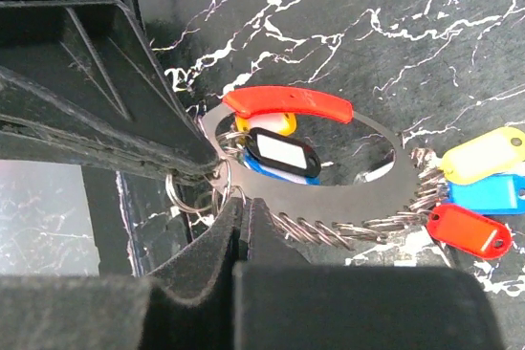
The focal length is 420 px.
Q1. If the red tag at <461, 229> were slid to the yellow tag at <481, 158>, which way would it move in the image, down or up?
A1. up

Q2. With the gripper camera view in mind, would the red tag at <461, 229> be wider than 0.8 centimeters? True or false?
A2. true

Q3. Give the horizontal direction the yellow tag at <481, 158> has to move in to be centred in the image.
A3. left

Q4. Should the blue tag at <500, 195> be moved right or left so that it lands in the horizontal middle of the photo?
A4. left

